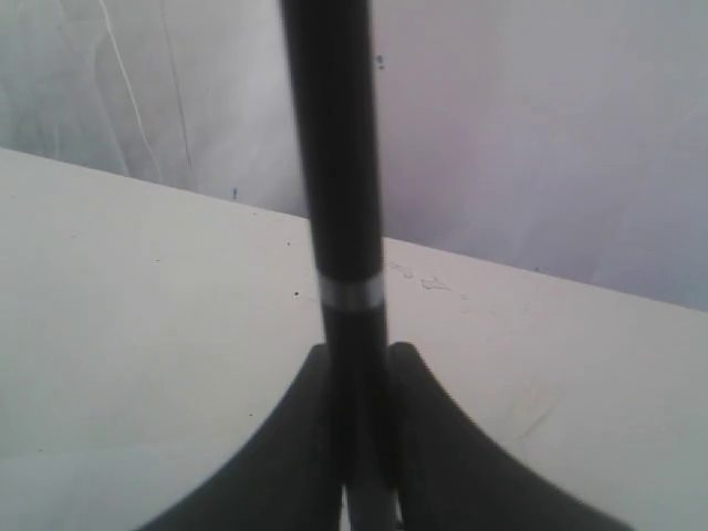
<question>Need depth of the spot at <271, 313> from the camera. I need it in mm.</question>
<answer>Depth: 346 mm.</answer>
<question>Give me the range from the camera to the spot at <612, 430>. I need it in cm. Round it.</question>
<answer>30 cm or so.</answer>
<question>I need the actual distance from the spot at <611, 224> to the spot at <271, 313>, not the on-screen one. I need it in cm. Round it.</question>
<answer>Roughly 28 cm in a straight line.</answer>
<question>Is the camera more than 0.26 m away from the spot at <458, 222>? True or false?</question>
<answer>True</answer>
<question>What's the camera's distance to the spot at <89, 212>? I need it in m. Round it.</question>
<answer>Somewhere near 0.40 m.</answer>
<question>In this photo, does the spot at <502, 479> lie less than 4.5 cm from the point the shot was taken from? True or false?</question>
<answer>False</answer>
